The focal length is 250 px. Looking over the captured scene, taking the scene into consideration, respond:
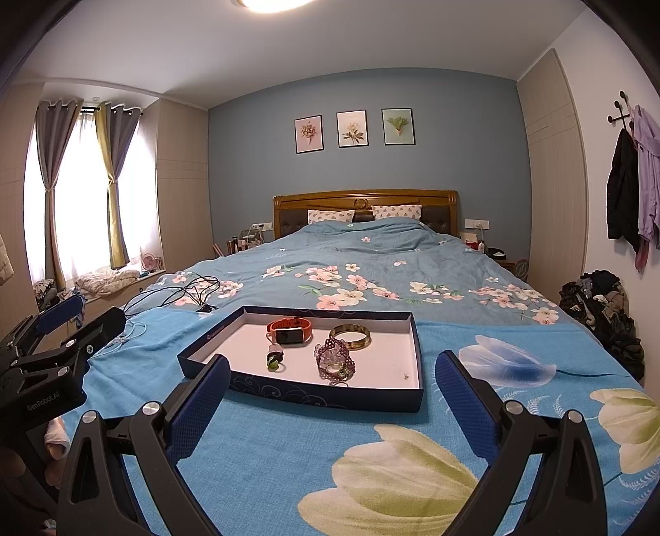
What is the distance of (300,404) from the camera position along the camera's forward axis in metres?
0.247

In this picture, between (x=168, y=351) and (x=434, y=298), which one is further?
(x=434, y=298)

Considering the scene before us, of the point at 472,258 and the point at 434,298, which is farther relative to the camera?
the point at 472,258

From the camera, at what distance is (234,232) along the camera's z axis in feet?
9.185

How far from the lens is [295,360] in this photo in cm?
32.9

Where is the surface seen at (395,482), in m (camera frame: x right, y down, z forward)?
(0.050, 0.152, 0.148)

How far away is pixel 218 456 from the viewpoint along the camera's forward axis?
0.172 m

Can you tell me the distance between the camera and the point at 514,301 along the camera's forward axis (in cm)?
65.8

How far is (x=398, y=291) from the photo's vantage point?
845 mm

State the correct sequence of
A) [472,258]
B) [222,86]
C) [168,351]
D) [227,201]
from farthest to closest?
[227,201] > [222,86] > [472,258] > [168,351]

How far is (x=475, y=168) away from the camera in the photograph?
1.931 metres

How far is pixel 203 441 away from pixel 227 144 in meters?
3.147

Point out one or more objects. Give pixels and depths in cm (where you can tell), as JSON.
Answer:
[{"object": "dark blue tray", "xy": [330, 398], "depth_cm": 23.5}, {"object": "orange-strapped watch", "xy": [289, 332], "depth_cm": 36.4}, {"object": "purple bead bracelet", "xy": [335, 359]}, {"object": "gold bangle", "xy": [351, 336]}]

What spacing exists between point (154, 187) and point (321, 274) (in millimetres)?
2249

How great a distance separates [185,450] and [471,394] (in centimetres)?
10.0

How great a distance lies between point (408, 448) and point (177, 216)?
2.865 metres

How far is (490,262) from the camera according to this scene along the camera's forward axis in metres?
1.124

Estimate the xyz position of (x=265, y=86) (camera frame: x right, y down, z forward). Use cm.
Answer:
(-73.9, -222.6, 210.8)
